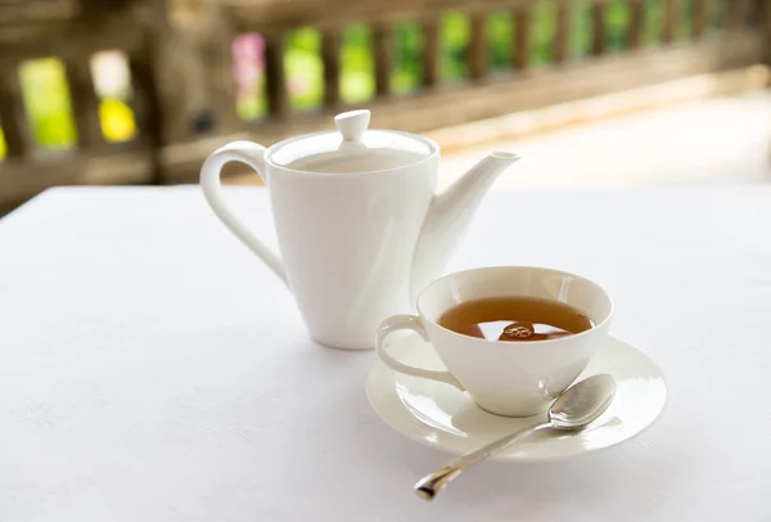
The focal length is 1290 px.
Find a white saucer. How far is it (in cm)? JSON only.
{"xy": [482, 427], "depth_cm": 64.7}
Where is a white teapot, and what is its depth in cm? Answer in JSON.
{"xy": [355, 219], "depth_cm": 71.1}
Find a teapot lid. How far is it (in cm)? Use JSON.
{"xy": [352, 148], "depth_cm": 73.0}
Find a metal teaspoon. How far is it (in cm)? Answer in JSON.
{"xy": [560, 418], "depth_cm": 63.7}
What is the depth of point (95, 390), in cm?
71.9
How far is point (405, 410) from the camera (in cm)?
65.8
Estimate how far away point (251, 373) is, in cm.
73.2
